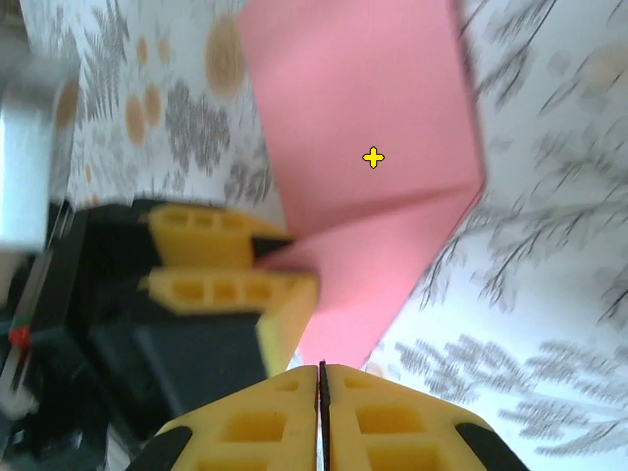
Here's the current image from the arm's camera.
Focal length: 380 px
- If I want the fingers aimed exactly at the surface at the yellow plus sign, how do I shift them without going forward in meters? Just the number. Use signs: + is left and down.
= (-0.021, -0.037)
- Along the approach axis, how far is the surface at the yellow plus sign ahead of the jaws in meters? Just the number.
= 0.075
